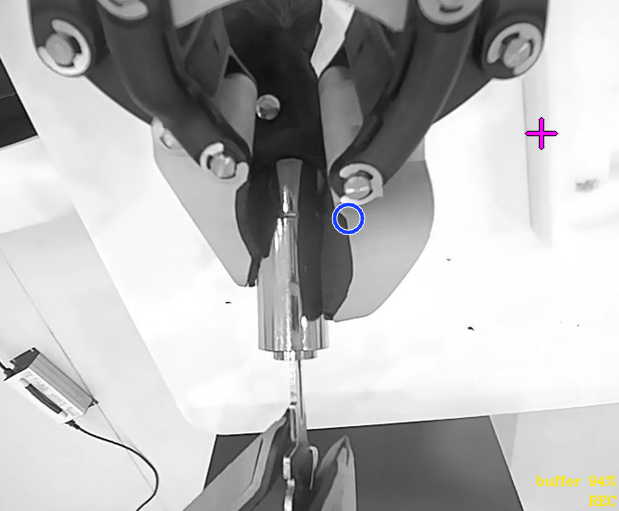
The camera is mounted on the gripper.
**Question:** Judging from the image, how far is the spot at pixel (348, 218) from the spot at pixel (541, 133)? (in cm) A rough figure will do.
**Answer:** Around 30 cm

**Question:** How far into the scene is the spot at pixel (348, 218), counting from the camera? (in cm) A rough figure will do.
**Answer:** Around 10 cm

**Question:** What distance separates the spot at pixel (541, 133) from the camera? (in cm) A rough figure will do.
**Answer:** Around 34 cm

